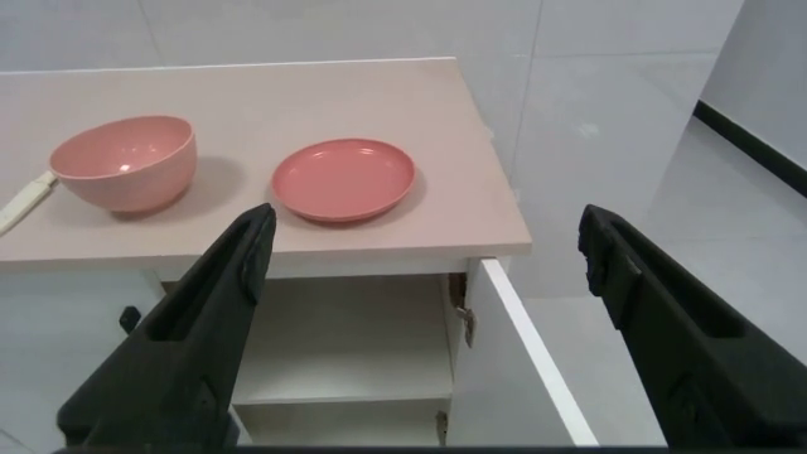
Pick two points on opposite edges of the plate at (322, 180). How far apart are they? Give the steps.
Physical span ≈ 16.6 cm
Edge pixels: (272, 180), (414, 180)
Apparent span = 414 − 272 = 142 px
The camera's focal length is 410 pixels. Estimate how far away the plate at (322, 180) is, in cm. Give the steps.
Depth = focal length × physical span ÷ apparent span = 410 × 16.6 ÷ 142 = 47.9 cm
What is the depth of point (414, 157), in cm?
54.6
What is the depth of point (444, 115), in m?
0.637
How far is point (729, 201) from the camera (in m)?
1.557
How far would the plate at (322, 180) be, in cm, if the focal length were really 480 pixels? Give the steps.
Depth = focal length × physical span ÷ apparent span = 480 × 16.6 ÷ 142 = 56.1 cm
